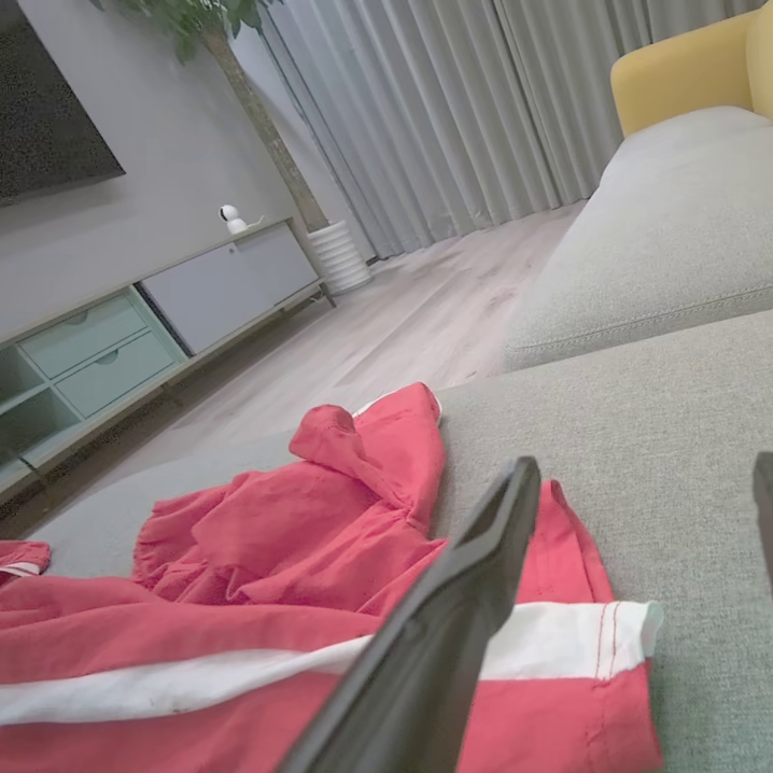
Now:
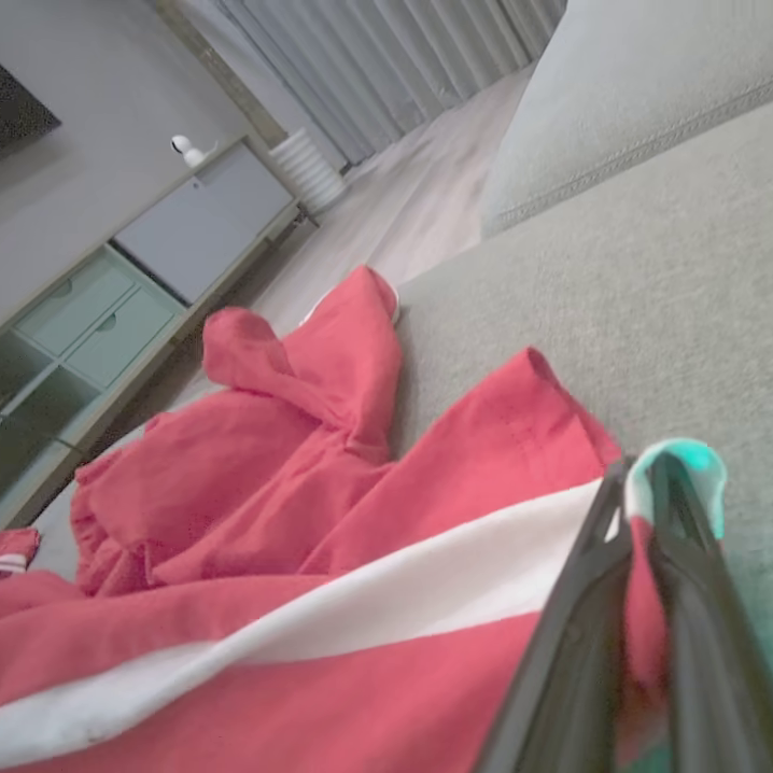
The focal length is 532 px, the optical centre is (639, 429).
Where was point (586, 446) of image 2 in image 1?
[577, 553]
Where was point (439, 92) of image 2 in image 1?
[475, 214]
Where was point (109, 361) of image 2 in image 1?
[97, 393]
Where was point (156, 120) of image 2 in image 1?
[212, 188]
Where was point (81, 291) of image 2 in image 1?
[93, 323]
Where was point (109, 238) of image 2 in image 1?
[136, 281]
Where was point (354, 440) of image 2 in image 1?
[411, 518]
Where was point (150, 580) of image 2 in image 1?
[230, 597]
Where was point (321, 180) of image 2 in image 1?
[348, 267]
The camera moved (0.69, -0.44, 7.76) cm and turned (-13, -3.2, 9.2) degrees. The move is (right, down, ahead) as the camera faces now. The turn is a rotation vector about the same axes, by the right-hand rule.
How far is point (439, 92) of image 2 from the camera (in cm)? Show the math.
In image 1: (475, 214)
Lens distortion: small
Without the rotation = (475, 214) rotated by (13, 3.2, -9.2) degrees = (443, 95)
Disparity in x = 443 - 439 = 4 px, too small to triangulate
Estimated depth ≈ 320.1 cm
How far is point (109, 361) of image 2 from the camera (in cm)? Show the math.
In image 1: (97, 393)
Lens distortion: too large to triangulate
Estimated depth ≈ 167.8 cm
